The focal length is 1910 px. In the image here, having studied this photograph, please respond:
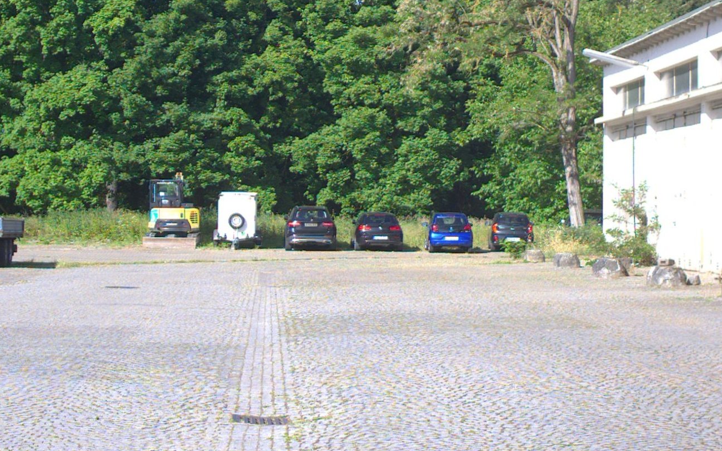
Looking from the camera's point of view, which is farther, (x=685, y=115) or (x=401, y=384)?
(x=685, y=115)

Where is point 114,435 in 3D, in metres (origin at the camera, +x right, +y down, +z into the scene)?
(-1.74, 1.48, 13.47)

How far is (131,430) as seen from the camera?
45.5ft

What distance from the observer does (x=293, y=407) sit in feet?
52.2

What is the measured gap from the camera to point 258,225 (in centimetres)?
7079

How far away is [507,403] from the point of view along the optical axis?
50.2 ft

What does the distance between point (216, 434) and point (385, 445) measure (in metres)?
1.51

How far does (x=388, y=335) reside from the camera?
23.7 m

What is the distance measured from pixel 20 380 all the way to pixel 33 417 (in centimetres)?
292

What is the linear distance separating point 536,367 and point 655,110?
29972 mm

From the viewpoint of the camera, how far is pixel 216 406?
51.4 ft

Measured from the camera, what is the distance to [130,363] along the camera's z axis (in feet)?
63.7

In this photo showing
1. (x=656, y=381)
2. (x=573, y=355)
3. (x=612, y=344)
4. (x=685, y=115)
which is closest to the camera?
(x=656, y=381)

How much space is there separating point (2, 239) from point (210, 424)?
38154 millimetres

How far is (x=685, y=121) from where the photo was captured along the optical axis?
46.3 m

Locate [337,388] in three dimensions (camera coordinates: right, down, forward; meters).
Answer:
(-0.21, 1.46, 17.17)

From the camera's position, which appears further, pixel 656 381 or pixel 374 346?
pixel 374 346

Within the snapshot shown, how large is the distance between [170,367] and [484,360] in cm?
317

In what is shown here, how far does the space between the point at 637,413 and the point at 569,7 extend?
131 ft

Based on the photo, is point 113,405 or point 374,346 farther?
point 374,346

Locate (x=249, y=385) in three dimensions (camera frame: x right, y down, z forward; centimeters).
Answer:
(-103, 146, 1757)

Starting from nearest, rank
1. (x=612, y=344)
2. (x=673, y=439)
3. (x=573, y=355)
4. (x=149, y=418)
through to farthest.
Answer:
(x=673, y=439)
(x=149, y=418)
(x=573, y=355)
(x=612, y=344)

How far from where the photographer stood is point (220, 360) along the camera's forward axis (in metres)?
20.1
